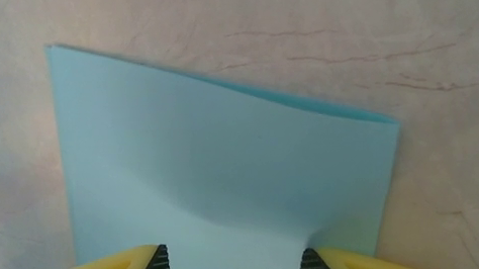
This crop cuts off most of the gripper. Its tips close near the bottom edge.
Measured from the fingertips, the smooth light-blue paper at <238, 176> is 0.8 inches away.
